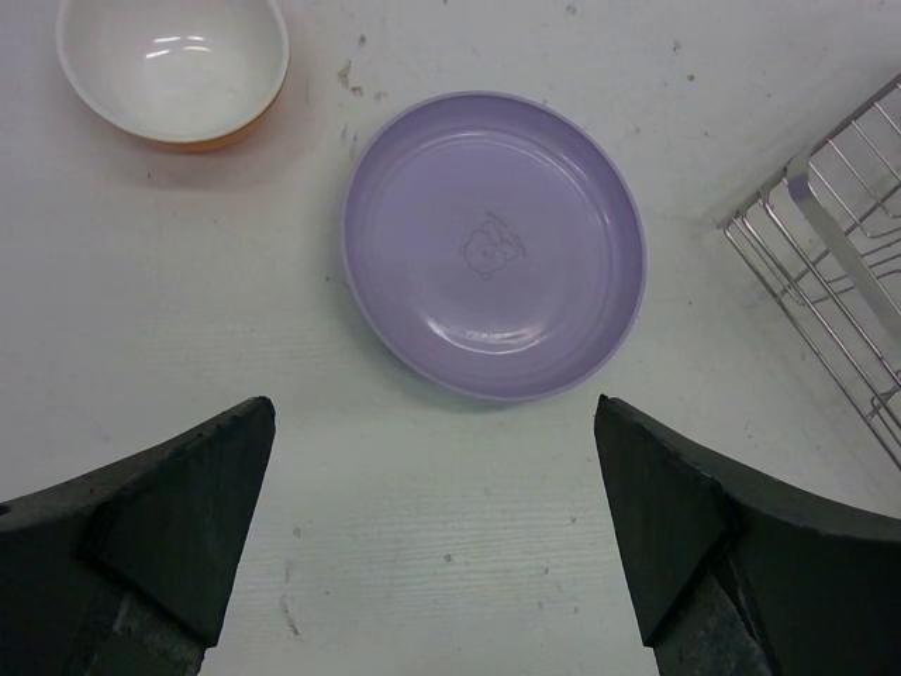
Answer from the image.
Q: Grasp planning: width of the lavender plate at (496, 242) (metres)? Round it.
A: 0.20 metres
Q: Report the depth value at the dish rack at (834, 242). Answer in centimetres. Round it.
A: 30 centimetres
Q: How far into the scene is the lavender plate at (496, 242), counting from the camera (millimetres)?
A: 359 millimetres
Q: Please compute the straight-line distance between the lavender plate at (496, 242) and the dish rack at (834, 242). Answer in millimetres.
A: 193 millimetres
